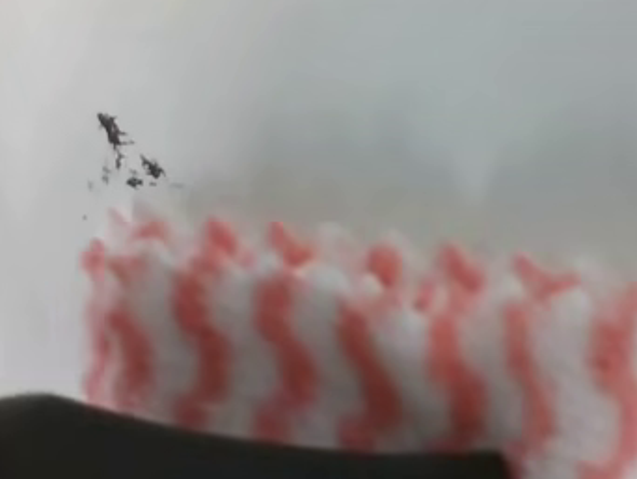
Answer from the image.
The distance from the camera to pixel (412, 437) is 18 centimeters.
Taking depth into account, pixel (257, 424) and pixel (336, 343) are 2 centimeters apart.
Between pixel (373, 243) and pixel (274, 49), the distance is 4 centimeters.
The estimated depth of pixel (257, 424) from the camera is 19 centimeters.
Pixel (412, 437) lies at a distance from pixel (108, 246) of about 6 centimeters.
